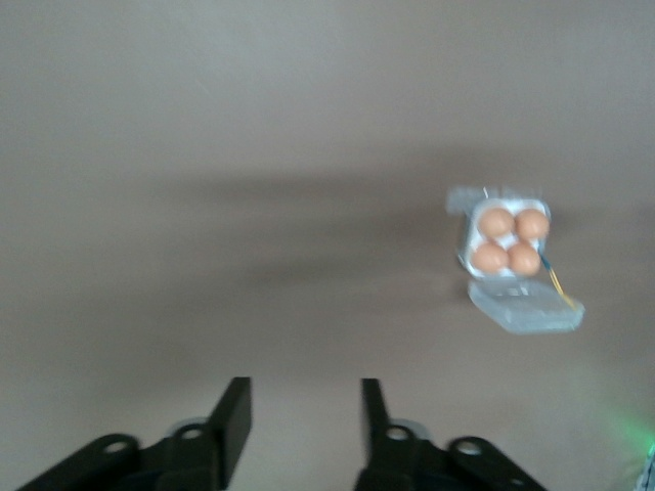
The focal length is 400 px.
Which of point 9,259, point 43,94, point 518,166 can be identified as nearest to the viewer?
point 43,94

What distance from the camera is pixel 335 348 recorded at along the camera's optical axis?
55.0 cm

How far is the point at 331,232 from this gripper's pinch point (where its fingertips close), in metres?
0.338

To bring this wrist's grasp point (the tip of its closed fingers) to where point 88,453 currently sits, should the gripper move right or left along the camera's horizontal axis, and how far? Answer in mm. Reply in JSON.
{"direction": "left", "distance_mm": 53}

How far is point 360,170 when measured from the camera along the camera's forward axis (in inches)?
18.55

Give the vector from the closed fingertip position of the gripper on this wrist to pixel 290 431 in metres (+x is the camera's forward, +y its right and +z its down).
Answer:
(0.421, -0.050, 0.207)

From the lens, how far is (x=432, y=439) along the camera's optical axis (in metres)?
0.646

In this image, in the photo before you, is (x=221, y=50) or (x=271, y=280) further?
(x=271, y=280)

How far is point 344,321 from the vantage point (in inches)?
21.21

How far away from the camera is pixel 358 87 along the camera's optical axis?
438 millimetres

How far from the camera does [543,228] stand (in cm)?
48.2

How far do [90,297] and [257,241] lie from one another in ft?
0.677

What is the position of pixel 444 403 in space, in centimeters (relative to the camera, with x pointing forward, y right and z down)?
(62.2, 17.9, 24.2)

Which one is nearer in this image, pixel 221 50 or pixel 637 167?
pixel 221 50

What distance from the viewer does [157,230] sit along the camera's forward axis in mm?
452

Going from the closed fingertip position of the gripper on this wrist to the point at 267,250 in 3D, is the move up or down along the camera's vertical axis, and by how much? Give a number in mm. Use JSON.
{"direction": "up", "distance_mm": 62}

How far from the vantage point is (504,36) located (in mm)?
446

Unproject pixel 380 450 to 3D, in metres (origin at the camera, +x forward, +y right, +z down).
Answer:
(0.109, 0.014, 0.055)

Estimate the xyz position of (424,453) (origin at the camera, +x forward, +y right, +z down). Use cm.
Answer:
(11.4, 2.7, 5.9)

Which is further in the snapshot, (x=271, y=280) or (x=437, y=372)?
(x=437, y=372)

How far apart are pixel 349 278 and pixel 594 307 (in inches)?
15.66

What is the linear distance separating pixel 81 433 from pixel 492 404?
23.90 inches

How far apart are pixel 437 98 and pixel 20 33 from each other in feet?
1.386

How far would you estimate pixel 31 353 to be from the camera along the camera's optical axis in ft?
1.559

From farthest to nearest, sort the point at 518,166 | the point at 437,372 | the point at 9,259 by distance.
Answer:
the point at 437,372 → the point at 518,166 → the point at 9,259

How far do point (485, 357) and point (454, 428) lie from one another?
0.445 ft

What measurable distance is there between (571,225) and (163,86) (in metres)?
0.546
